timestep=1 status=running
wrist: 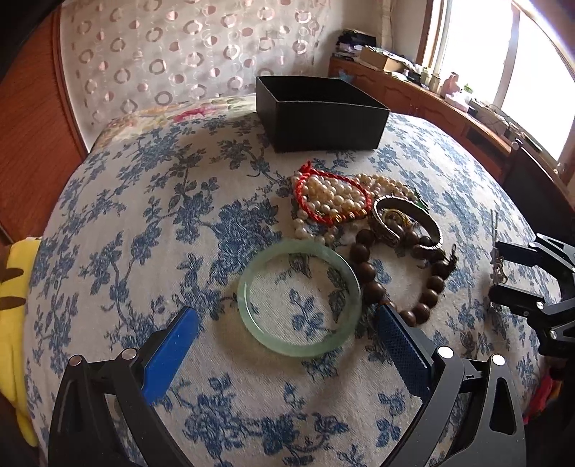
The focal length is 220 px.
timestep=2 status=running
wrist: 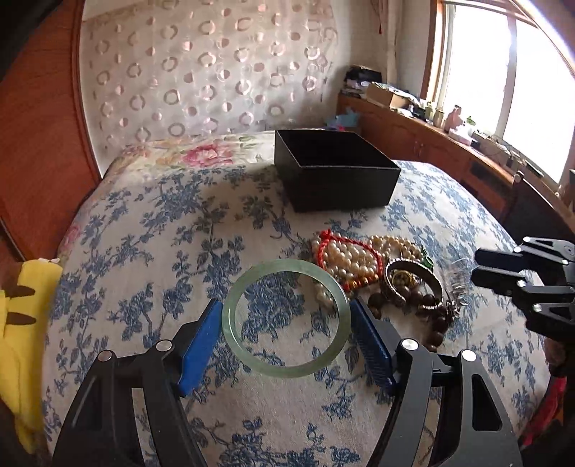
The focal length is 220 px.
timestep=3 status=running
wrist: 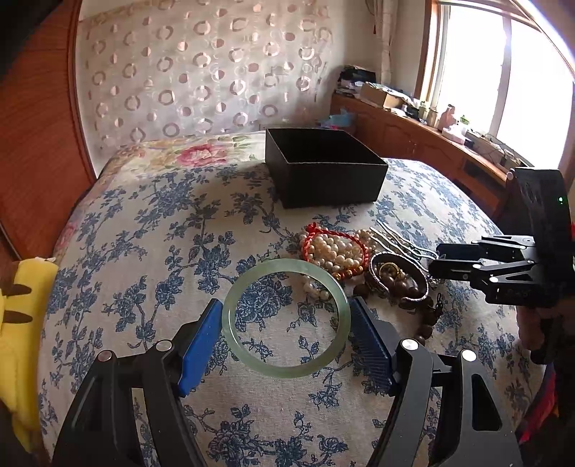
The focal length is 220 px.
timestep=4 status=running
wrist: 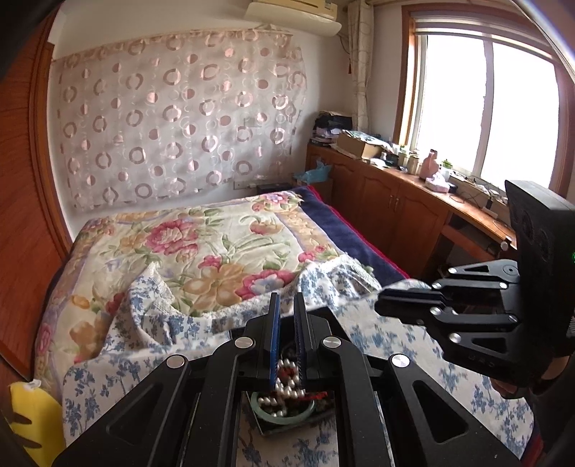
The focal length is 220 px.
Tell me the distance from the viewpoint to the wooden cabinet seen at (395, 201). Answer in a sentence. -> From the lens, the wooden cabinet seen at (395, 201) is about 134.7 cm away.
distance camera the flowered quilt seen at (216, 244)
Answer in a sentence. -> The distance between the lens and the flowered quilt seen at (216, 244) is 93.9 cm.
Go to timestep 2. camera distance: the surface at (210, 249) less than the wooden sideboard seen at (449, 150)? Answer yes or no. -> Yes
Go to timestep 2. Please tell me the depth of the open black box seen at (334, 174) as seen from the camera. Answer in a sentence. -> The camera sees the open black box seen at (334, 174) at a depth of 21.2 cm.
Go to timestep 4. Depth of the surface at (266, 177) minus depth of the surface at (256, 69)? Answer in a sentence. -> The depth of the surface at (266, 177) exceeds that of the surface at (256, 69) by 60.8 cm.
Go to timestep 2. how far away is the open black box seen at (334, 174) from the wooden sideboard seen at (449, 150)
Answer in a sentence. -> The 3D distance between the wooden sideboard seen at (449, 150) and the open black box seen at (334, 174) comes to 135.0 cm.
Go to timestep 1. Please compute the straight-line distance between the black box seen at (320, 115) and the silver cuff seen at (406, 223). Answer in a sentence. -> The distance from the black box seen at (320, 115) to the silver cuff seen at (406, 223) is 12.6 cm.
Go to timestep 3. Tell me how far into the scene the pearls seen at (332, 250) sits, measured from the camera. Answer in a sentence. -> The pearls seen at (332, 250) sit 18.6 cm from the camera.
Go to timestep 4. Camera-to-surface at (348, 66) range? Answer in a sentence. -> Looking through the camera, the surface at (348, 66) is about 168.8 cm away.
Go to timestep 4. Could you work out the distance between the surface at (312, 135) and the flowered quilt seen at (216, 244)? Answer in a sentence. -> The distance of the surface at (312, 135) from the flowered quilt seen at (216, 244) is about 166.7 cm.
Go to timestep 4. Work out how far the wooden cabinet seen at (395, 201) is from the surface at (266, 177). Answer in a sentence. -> The estimated distance from the surface at (266, 177) to the wooden cabinet seen at (395, 201) is 122.1 cm.
